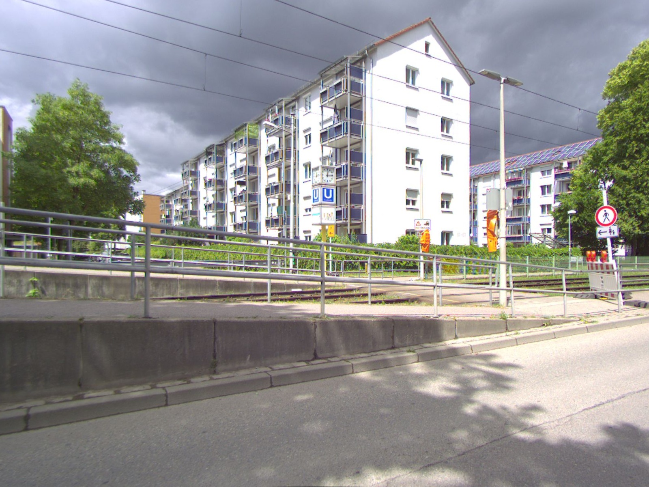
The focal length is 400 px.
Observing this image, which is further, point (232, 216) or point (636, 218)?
point (232, 216)

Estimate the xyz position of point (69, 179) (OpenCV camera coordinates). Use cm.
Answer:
(-1657, -395, 2582)

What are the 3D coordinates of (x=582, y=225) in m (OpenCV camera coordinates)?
(22.54, -1.49, 35.15)

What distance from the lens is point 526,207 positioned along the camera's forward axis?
203ft

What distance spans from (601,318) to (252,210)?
37536 millimetres

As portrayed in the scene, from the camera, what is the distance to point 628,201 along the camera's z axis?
3321 centimetres

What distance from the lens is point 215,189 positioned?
2047 inches

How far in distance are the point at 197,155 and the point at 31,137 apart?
31.9 metres

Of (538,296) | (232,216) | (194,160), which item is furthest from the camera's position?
(194,160)

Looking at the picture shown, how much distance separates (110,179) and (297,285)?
78.9ft

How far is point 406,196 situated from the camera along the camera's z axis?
2880 centimetres

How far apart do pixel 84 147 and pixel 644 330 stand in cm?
3136

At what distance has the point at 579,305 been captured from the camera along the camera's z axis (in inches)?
368

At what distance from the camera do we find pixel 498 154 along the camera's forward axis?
30.7 ft

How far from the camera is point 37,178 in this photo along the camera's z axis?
2512 cm

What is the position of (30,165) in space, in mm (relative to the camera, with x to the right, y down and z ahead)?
(-18996, -4846, 25666)

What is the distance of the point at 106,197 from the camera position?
29.4 metres

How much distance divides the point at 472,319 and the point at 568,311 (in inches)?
125

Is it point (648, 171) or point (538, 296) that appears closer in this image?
point (538, 296)

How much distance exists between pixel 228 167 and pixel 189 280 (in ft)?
125

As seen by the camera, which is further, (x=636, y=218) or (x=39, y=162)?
(x=636, y=218)

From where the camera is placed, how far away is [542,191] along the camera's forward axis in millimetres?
59835

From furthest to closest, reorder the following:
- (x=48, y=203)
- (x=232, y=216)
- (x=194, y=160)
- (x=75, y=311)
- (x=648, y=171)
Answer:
1. (x=194, y=160)
2. (x=232, y=216)
3. (x=648, y=171)
4. (x=48, y=203)
5. (x=75, y=311)
